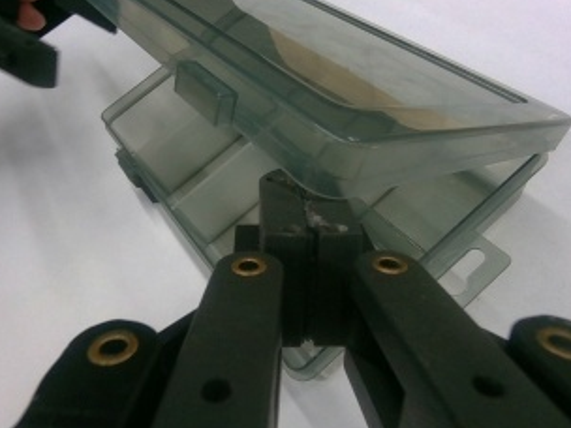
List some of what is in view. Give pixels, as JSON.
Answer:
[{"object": "raised lid", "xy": [355, 79]}]

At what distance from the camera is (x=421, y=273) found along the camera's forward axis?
76 millimetres

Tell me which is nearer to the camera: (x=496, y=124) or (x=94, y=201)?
(x=496, y=124)

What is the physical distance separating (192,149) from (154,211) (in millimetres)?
46

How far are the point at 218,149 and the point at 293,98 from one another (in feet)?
0.55

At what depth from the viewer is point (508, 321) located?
17.2 cm

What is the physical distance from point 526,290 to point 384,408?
0.14 metres

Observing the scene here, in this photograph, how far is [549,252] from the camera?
7.10 inches

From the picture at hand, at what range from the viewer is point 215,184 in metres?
0.20

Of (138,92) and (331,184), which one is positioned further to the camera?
(138,92)

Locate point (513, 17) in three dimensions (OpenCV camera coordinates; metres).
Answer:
(0.134, -0.115, 0.245)

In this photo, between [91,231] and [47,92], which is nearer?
[91,231]

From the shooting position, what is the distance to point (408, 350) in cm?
5.8

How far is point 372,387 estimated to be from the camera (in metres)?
0.07

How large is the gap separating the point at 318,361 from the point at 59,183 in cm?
24.1

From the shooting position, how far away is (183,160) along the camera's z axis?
0.790ft

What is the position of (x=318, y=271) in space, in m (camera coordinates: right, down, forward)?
(0.007, 0.012, 0.083)

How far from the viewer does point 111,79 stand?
332 millimetres
